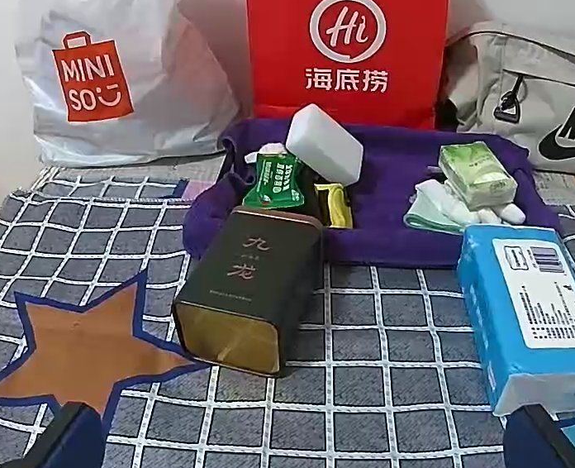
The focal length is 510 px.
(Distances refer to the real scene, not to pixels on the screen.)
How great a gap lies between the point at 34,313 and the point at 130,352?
107 mm

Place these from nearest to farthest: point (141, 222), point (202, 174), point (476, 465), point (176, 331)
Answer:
point (476, 465)
point (176, 331)
point (141, 222)
point (202, 174)

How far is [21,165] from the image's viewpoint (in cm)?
79.9

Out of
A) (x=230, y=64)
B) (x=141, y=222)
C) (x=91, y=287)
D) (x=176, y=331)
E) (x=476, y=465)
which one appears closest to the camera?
(x=476, y=465)

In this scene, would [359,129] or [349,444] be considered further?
[359,129]

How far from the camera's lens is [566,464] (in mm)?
79

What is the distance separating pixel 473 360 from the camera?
371 mm

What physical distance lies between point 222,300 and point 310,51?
34.2cm

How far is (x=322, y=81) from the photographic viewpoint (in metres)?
0.58

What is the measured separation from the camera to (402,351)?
14.92 inches

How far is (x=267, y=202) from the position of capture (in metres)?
0.47

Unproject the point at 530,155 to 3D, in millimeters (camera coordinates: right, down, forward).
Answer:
(306, -103, 587)

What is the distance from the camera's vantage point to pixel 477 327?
0.38 metres

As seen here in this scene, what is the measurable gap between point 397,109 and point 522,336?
1.157 ft

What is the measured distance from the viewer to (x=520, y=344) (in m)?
0.31

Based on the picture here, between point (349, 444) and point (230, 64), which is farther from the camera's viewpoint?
point (230, 64)

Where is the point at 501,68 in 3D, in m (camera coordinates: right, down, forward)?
(0.260, -0.207, 0.562)

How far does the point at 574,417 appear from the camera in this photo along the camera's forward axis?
0.32 meters

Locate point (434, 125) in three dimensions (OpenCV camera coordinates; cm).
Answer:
(18.2, -13.7, 60.7)

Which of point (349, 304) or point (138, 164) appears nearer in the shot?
point (349, 304)

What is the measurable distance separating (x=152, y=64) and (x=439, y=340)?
380 millimetres

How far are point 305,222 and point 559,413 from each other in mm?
252

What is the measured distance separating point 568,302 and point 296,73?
393 mm
